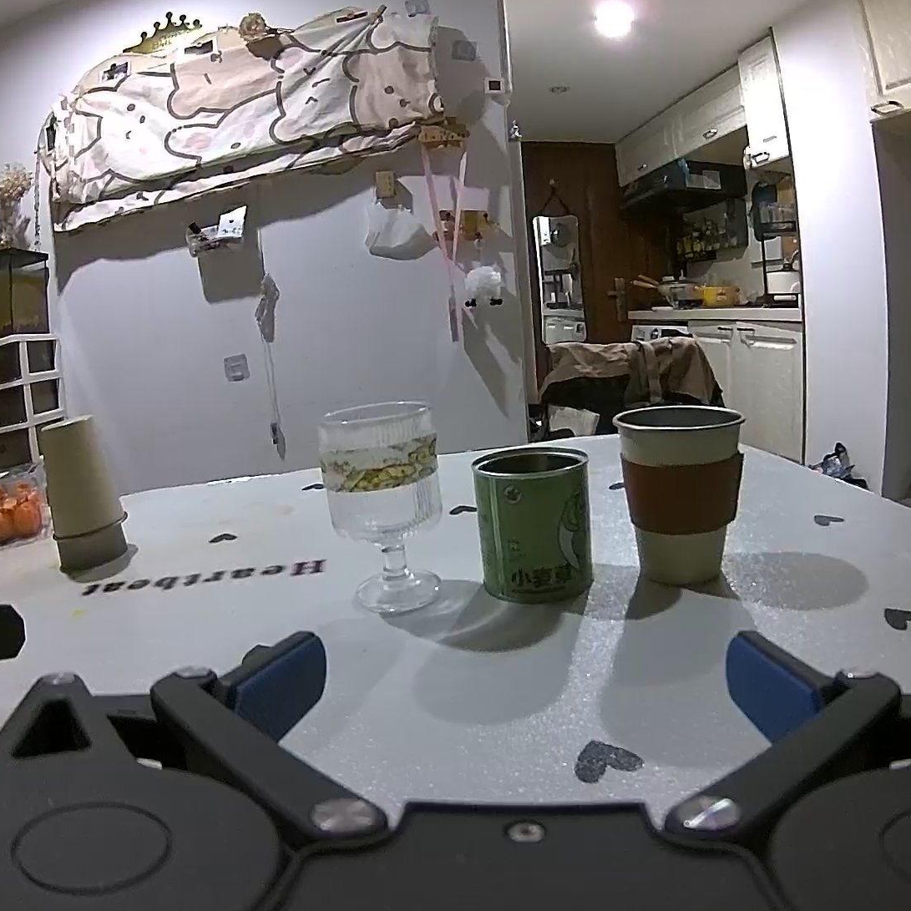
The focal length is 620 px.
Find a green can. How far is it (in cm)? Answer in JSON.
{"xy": [528, 488], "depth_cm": 35.6}
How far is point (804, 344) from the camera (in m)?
1.923
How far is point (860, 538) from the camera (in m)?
0.417
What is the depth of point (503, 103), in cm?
122.7
